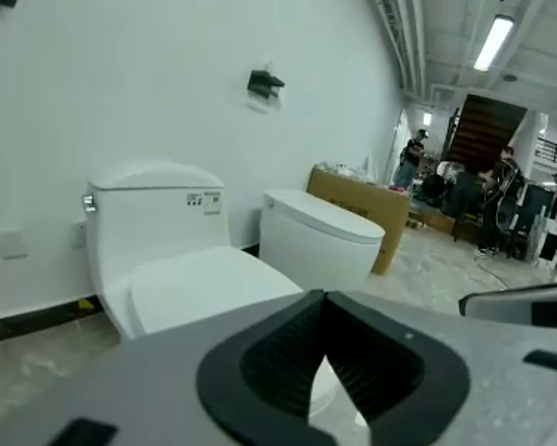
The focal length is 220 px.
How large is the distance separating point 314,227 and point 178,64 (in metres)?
0.89

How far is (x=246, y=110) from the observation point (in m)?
1.02

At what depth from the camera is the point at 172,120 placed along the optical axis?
0.77 m

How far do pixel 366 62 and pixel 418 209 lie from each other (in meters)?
2.77

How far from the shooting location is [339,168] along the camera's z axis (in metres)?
1.86

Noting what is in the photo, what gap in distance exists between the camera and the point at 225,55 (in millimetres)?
795

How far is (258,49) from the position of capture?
0.89 m

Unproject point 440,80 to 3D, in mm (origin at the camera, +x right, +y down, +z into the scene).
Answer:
(2844, -2503, 2786)

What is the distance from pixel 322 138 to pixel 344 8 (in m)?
1.11

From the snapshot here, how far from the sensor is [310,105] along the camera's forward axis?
4.633 feet

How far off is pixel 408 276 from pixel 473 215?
250.9cm

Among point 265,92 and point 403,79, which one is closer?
point 265,92

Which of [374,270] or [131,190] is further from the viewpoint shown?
[374,270]

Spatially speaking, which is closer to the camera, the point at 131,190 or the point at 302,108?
the point at 131,190

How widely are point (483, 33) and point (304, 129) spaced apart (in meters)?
2.76

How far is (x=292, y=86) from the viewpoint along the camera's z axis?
1195mm

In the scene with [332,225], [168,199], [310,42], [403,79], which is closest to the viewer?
[168,199]

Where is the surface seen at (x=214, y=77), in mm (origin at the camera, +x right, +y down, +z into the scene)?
(-292, -588, 812)

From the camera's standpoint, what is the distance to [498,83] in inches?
81.78

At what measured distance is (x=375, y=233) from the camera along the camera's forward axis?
100.7cm

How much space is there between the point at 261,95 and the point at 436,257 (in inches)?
92.80

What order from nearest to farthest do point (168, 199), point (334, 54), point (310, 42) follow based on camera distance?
point (168, 199)
point (310, 42)
point (334, 54)

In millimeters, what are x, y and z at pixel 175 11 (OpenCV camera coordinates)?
(-406, -709, 558)
